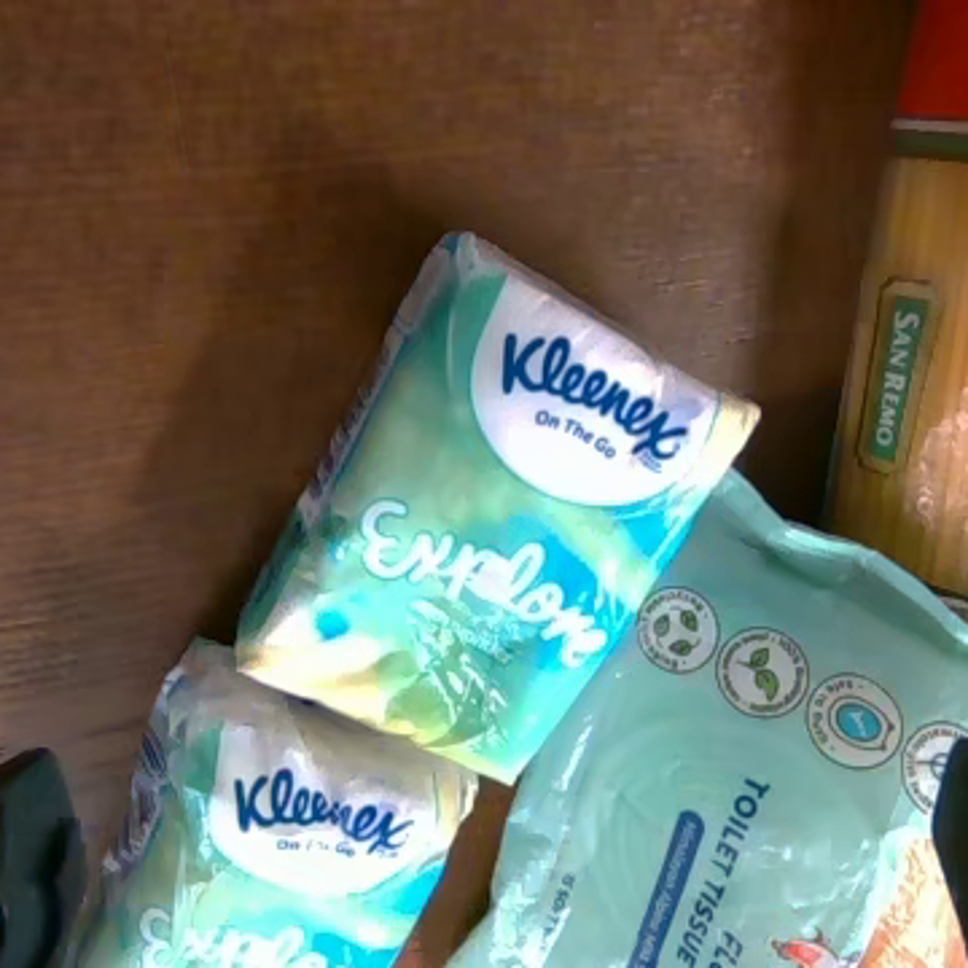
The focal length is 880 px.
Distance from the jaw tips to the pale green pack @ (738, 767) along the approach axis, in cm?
3.8 centimeters in the pointing direction.
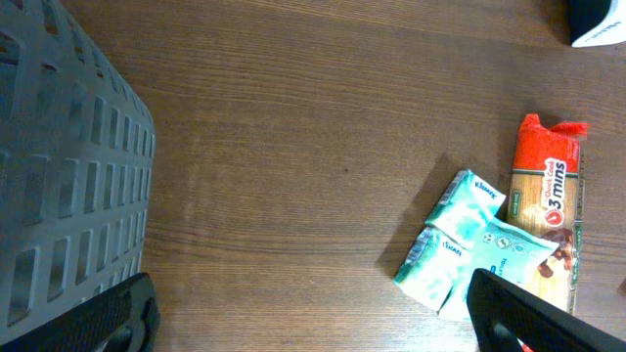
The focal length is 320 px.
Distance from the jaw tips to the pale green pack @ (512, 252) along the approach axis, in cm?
20.7 centimeters in the pointing direction.
